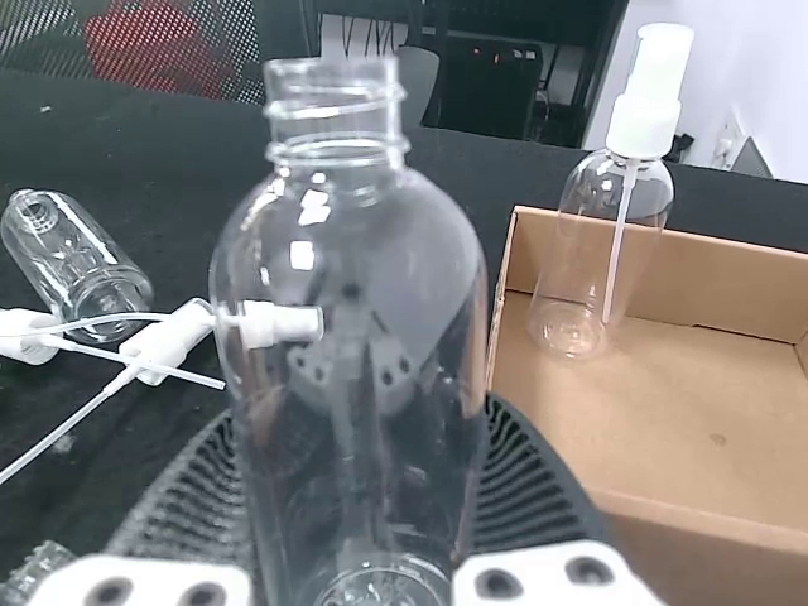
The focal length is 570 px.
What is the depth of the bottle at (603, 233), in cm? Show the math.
Real span ~ 15.7 cm
Endpoints: (556, 352), (686, 27)
Apparent span = sqrt((686 - 556)**2 + (352 - 27)**2) = 350 px
Distance from the camera = focal length * real span / apparent span = 570 * 15.7 / 350 = 25.6 cm
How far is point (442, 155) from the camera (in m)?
0.46
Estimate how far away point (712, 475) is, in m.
0.26
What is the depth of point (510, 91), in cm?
151.7
